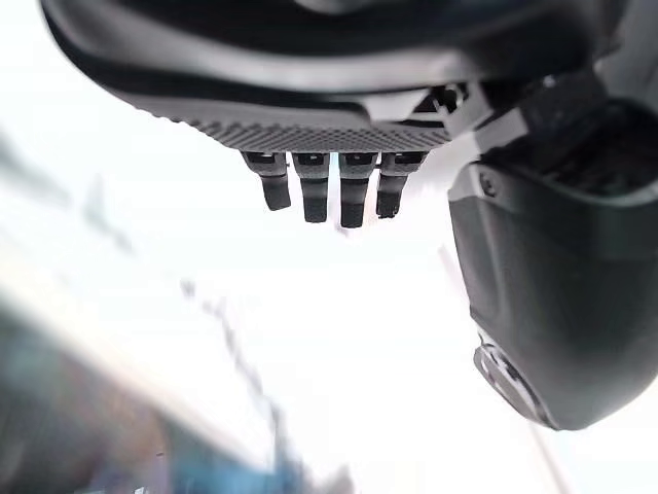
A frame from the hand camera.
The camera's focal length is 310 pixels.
The point at 76,80 is how far from the point at 89,51? [inches] Format: JSON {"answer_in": 14}
Is the point at 76,80 in front of the point at 216,129, as seen from the camera? Format: JSON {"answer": false}
Along the viewing direction, how far away is the point at 565,46? [inches] Format: JSON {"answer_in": 2}
Can you tell how far the point at 89,51 is from the camera? [inches] Format: JSON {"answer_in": 2}
